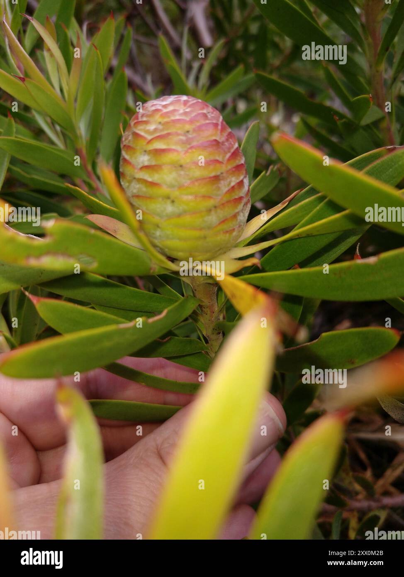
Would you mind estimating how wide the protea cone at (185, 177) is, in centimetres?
3.0 cm.
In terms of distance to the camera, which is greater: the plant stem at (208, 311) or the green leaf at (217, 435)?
The plant stem.
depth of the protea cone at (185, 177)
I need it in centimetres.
16.0 cm.
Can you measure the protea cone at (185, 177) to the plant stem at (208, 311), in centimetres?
4.6 cm.
